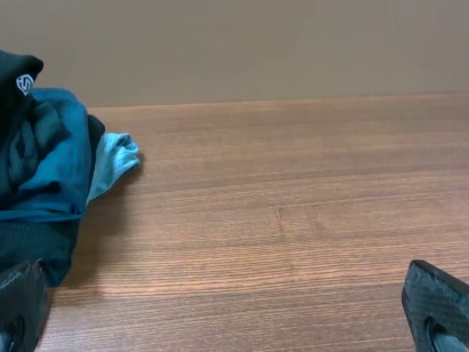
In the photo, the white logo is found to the left of the gripper.
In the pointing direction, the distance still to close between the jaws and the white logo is 29.6 cm.
